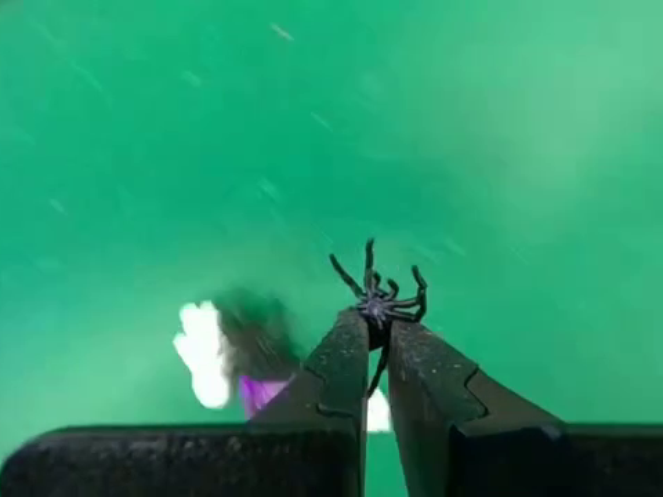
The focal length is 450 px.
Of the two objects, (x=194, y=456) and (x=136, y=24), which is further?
(x=136, y=24)

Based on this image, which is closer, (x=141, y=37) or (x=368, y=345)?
(x=368, y=345)

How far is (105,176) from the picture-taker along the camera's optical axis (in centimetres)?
15.3

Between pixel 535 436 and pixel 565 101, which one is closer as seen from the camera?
pixel 535 436

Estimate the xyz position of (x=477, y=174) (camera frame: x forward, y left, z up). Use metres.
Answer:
(0.156, -0.051, 0.026)

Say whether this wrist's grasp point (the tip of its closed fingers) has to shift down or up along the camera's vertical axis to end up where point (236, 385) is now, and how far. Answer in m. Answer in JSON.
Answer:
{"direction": "down", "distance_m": 0.033}

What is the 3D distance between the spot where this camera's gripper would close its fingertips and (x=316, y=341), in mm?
67

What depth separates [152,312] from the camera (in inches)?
6.56

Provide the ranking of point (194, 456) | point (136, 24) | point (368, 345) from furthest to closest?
point (136, 24) → point (368, 345) → point (194, 456)

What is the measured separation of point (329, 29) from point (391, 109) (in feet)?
0.10

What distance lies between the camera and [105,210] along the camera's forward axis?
0.511 feet

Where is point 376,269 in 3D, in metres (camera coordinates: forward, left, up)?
(0.165, -0.017, -0.008)

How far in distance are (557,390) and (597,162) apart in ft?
0.30

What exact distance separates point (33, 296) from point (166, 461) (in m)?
0.16

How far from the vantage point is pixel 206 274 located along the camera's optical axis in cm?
16.3

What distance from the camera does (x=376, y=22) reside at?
0.464 ft

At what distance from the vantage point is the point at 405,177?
15.5 centimetres

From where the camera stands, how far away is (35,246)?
0.16m

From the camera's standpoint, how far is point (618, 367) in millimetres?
180

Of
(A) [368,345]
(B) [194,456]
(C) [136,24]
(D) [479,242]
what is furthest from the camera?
(D) [479,242]

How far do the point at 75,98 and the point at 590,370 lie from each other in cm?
21.6

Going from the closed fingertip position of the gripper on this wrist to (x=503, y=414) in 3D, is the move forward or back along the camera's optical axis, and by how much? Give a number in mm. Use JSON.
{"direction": "back", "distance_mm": 50}

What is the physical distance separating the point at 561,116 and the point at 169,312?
15.6 cm

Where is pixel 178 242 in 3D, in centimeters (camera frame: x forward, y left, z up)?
(15.9, 5.4, 0.2)

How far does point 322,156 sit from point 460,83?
0.05 metres

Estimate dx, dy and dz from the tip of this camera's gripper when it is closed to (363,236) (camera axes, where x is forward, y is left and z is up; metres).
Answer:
(0.052, 0.000, 0.024)

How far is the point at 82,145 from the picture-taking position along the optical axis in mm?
149
